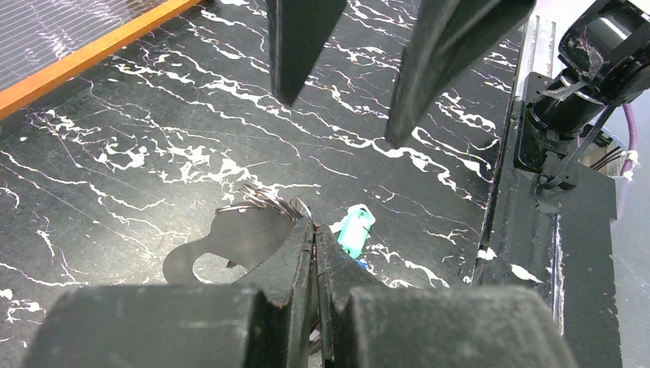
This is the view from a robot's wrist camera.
**Question:** How much distance separates the camera from the point at (342, 162)?
A) 175 mm
B) 337 mm
**Answer:** B

**Question:** What's the depth of the point at (305, 265) in this frame?
A) 92 mm
B) 44 mm
C) 22 mm
**Answer:** A

**Question:** Which one is closer up, the point at (133, 104) or the point at (126, 197)?
A) the point at (133, 104)
B) the point at (126, 197)
**Answer:** B

**Question:** Give the depth of the point at (404, 239) relative to the camera.
A) 298 mm
B) 622 mm
**Answer:** A

**Question:** Estimate the camera's range to the point at (594, 130).
A) 343 mm
B) 82 mm
C) 701 mm
D) 168 mm
**Answer:** A

**Question:** Depth reading at the point at (481, 128)?
A) 795 mm
B) 400 mm
**Answer:** B

